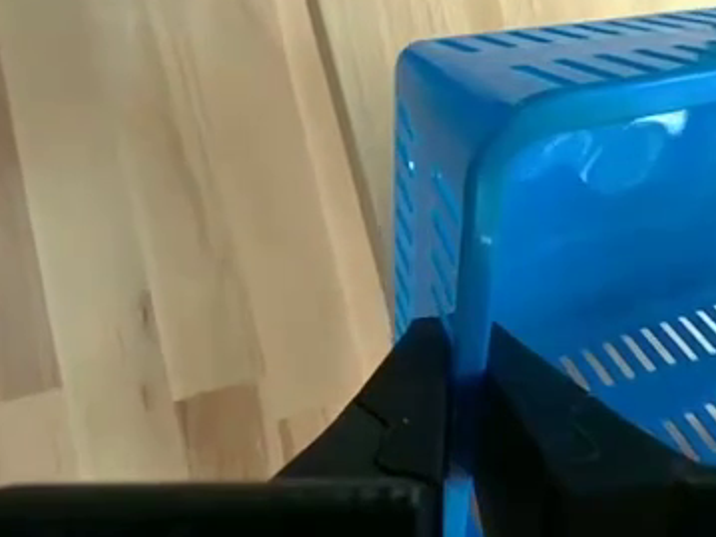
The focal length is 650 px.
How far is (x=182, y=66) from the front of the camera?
1.074 ft

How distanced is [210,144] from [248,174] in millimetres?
24

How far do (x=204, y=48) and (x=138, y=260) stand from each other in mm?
113

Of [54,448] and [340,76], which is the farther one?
[54,448]

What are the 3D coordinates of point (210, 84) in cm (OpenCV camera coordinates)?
(-7.5, -9.4, 33.0)

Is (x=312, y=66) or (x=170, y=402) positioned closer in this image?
(x=170, y=402)

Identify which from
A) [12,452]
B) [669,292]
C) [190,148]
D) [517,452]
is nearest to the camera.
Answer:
[517,452]

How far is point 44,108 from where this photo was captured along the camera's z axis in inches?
12.13

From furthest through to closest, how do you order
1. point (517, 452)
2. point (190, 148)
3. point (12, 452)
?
point (190, 148) > point (12, 452) > point (517, 452)

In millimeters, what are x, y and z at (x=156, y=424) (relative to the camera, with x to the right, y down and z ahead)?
(-92, 71, 305)

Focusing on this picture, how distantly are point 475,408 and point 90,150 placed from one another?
276 mm

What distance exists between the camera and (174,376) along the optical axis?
1.017 feet

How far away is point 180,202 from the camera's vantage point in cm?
32.0

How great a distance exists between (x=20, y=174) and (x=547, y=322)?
24.8 centimetres

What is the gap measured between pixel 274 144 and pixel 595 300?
204mm

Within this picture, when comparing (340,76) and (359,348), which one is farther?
(359,348)

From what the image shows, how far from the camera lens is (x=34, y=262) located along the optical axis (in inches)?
11.81

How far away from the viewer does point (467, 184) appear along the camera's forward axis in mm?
79

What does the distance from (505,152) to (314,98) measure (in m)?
0.282

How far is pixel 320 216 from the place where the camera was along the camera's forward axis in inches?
13.27

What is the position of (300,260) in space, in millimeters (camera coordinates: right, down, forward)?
(-29, -4, 332)

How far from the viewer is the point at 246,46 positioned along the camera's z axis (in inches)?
13.27

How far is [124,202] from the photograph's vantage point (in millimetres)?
313
